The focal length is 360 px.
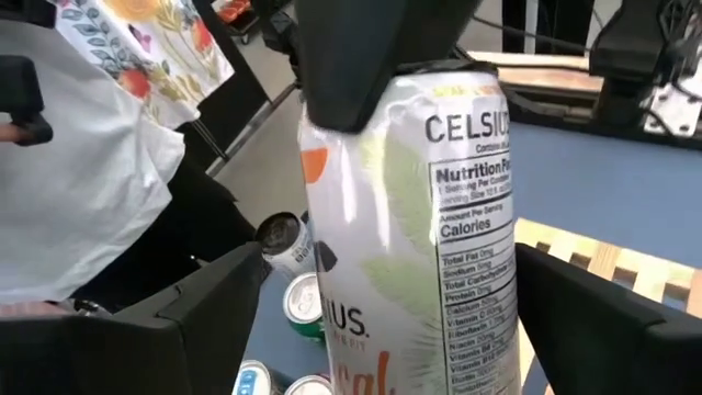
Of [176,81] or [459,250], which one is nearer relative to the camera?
[459,250]

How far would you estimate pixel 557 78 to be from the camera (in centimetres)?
57.2

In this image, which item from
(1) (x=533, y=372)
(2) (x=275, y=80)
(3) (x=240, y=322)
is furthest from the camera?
(2) (x=275, y=80)

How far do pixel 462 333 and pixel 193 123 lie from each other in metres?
2.015

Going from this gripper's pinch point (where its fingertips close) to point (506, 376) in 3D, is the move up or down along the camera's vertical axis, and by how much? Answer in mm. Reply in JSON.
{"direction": "down", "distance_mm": 23}

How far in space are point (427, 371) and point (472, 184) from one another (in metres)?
0.040

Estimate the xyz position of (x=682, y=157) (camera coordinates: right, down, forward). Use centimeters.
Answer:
(41.0, -5.2, 43.6)

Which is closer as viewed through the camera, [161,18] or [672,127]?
[672,127]

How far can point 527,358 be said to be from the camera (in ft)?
0.742

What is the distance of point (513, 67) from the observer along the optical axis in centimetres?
62.7

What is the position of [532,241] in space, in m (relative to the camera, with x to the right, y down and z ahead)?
(0.135, 0.033, 0.268)

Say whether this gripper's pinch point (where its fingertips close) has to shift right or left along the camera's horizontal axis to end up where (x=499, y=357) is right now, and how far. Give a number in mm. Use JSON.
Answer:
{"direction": "right", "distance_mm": 21}

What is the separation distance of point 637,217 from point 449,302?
46.2 cm

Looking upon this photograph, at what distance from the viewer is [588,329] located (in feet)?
0.237

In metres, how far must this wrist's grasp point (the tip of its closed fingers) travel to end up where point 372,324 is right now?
0.035

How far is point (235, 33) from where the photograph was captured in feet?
9.213

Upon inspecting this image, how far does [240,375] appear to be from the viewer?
1.026 feet

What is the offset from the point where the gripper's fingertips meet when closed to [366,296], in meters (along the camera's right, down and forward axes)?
(-0.008, 0.002, -0.034)

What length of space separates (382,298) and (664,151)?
549 mm

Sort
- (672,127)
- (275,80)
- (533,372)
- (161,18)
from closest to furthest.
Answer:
(533,372) < (672,127) < (161,18) < (275,80)

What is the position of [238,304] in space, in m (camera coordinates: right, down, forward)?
(-0.028, 0.026, 0.086)

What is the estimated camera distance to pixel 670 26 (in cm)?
37.7

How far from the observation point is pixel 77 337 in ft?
0.138

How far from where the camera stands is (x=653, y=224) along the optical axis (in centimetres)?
40.0

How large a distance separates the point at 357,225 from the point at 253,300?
0.140 feet

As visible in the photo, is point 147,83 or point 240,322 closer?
point 240,322

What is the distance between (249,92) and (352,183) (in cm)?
223.3
